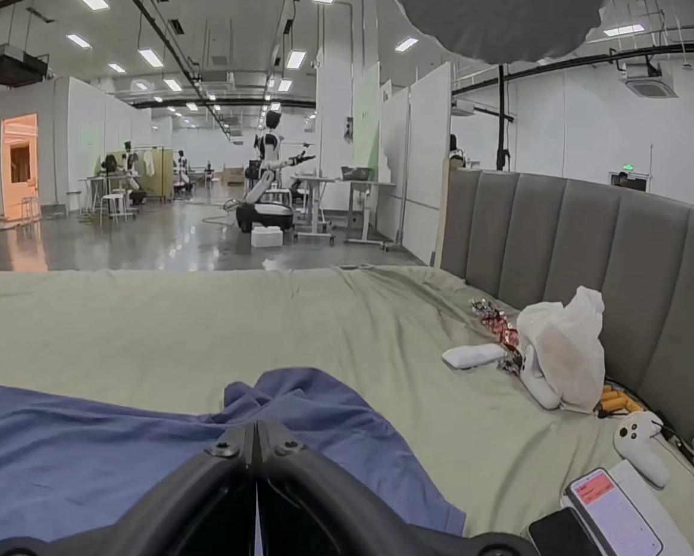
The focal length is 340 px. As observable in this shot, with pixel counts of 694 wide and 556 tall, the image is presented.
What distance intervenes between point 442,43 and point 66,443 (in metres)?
1.477

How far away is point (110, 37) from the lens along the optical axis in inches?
182.49

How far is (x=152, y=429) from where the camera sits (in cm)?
32.7

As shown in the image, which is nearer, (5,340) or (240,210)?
(5,340)

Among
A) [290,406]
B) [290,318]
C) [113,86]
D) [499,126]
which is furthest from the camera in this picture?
[113,86]

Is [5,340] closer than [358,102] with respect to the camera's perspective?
Yes

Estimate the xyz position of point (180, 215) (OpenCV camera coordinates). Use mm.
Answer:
(-2700, -1049, 5005)

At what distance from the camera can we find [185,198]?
6175 mm

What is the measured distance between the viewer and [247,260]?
9.797ft

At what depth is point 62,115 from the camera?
436.9cm

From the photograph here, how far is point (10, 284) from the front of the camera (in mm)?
647

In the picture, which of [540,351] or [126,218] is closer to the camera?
[540,351]

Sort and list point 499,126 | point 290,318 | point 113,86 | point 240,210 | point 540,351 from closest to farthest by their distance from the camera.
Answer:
point 540,351 → point 290,318 → point 499,126 → point 240,210 → point 113,86

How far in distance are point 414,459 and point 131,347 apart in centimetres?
48.7

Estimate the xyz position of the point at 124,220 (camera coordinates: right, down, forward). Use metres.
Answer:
(-3.498, -0.950, 4.511)

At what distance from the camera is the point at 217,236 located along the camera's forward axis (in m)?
3.807

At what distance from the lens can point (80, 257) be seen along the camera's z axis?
8.868 feet

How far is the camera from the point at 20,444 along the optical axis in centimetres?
23.1

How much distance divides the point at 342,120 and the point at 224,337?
5.697 m

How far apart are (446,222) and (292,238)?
2867 mm

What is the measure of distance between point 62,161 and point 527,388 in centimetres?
741.3

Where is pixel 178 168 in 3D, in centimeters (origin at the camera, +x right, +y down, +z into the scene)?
(-335.7, -229.5, 609.1)

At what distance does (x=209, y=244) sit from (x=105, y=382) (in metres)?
3.326
